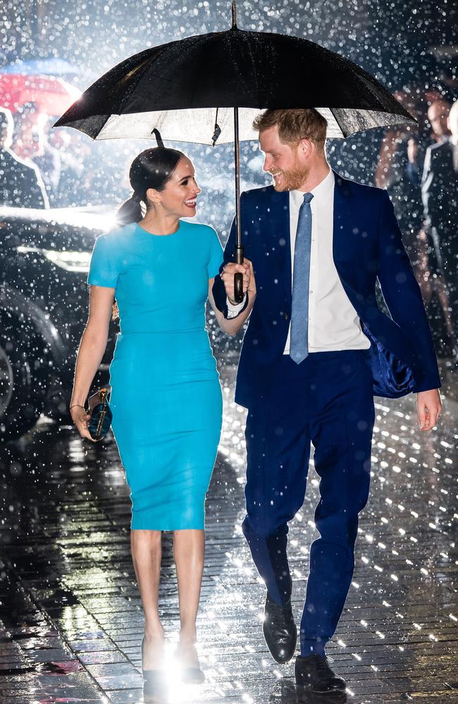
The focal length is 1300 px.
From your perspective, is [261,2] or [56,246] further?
[261,2]

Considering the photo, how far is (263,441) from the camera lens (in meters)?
4.75

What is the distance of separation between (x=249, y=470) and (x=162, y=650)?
72cm

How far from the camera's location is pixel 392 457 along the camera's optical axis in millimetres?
9578

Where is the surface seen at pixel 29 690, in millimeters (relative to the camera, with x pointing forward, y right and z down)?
(4527, -694, 1176)

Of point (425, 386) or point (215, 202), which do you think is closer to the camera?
point (425, 386)

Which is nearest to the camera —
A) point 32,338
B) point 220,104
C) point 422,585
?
point 220,104

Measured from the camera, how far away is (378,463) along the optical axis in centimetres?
936

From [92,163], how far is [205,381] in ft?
58.2

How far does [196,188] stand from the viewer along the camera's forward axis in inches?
188

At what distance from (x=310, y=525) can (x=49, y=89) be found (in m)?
15.4

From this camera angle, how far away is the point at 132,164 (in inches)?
188

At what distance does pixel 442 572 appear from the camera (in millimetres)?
6137

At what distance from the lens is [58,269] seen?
9.92 m

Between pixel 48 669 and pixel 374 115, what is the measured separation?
2.42m

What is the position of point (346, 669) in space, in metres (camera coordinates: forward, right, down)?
(4.70, 0.42, 1.14)

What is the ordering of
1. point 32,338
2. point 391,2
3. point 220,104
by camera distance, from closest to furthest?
1. point 220,104
2. point 32,338
3. point 391,2

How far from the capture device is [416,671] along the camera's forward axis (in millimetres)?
4668

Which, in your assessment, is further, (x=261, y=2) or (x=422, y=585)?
(x=261, y=2)

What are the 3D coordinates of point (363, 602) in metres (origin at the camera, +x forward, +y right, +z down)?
(5.65, 0.58, 1.09)

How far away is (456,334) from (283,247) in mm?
12487

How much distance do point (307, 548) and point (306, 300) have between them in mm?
2507

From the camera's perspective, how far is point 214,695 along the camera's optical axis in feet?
14.5
